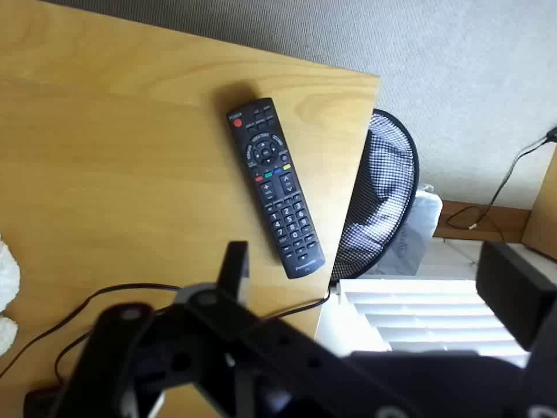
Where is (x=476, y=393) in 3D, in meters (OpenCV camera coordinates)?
(0.039, 0.036, 0.084)

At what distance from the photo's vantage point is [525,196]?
1640mm

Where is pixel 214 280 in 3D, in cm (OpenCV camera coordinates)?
(-7.5, 8.3, 49.5)

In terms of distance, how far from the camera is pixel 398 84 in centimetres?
132.5

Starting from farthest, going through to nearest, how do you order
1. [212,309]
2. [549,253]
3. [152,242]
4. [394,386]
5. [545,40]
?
[549,253] → [545,40] → [152,242] → [212,309] → [394,386]

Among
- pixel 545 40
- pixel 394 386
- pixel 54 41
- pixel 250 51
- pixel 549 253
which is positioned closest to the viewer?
pixel 394 386

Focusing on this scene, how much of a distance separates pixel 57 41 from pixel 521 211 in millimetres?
1727

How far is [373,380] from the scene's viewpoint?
0.078 metres

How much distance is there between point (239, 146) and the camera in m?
0.424

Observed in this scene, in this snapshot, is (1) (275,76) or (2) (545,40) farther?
(2) (545,40)

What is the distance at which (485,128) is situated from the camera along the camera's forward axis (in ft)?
4.838

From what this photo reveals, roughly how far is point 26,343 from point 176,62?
1.103 ft

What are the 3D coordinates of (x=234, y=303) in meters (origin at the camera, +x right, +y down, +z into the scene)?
(-0.012, 0.025, 0.114)

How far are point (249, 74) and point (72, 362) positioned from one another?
14.63 inches

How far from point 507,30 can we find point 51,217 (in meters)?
1.457

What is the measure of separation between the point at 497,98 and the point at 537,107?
182 millimetres

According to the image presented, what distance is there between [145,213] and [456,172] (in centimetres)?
131.9

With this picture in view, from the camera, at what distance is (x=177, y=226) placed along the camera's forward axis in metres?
0.461

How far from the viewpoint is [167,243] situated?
464 millimetres

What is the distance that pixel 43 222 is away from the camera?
0.421 metres

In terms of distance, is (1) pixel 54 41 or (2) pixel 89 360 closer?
(2) pixel 89 360

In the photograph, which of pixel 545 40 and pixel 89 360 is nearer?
pixel 89 360

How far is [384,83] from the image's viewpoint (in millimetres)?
1311
